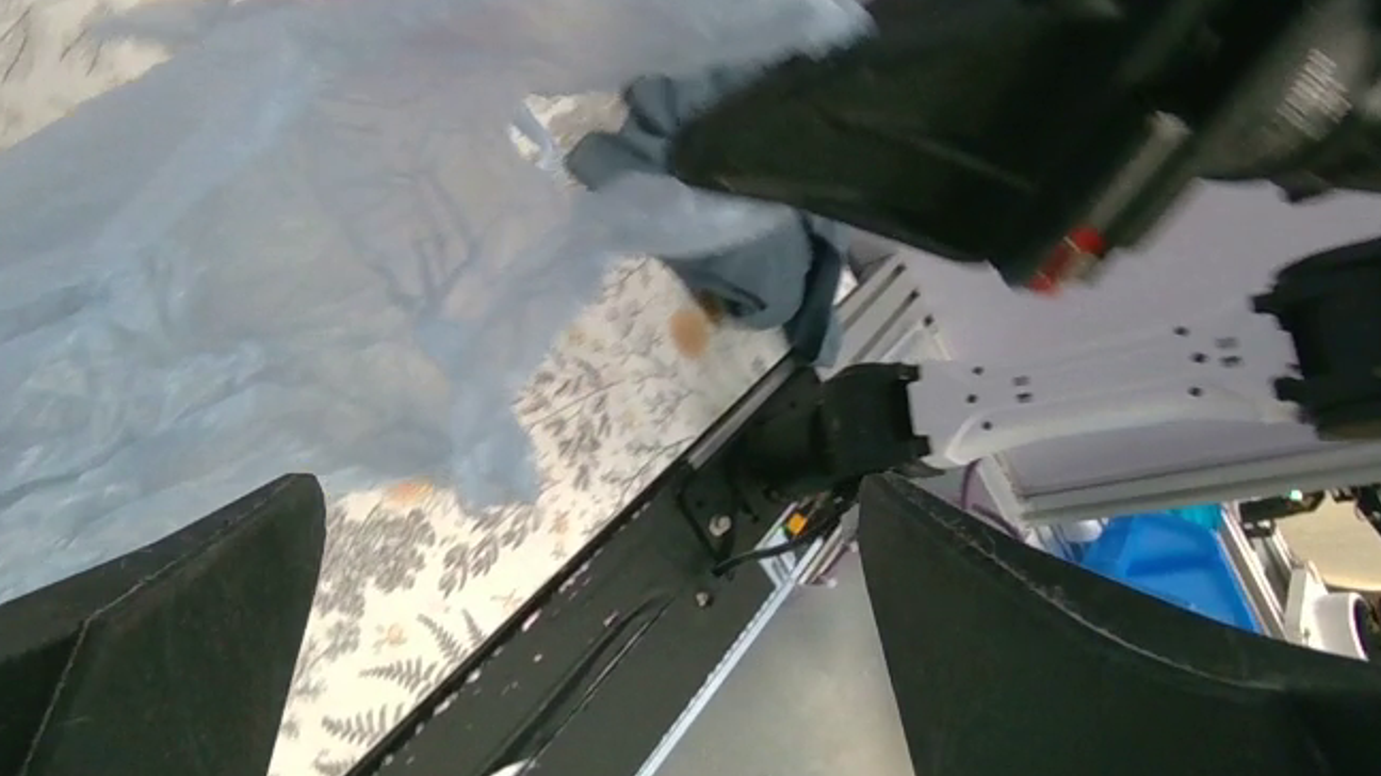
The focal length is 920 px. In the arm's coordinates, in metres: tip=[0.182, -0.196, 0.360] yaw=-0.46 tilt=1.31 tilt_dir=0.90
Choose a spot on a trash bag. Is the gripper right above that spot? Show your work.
Trash bag: pixel (54, 361)
Going straight down, the gripper lands at: (113, 622)
Error right in the image ≈ -0.049 m
Error up in the image ≈ 0.099 m
Image right, in the arm's axes = (cos(yaw), sin(yaw)) = (cos(-0.46), sin(-0.46)) = (0.896, -0.444)
Image up, in the arm's axes = (-sin(yaw), cos(yaw)) = (0.444, 0.896)
Move = error right · image right + error up · image up = -0.049 · (0.896, -0.444) + 0.099 · (0.444, 0.896) = (0.000, 0.110) m
Goal = tip + move = (0.182, -0.196) + (0.000, 0.110) = (0.182, -0.086) m
Length of the move = √(0.000² + 0.110²) = 0.110 m
Lined up (within 0.02 m)? 0.110 ≥ 0.02, so no
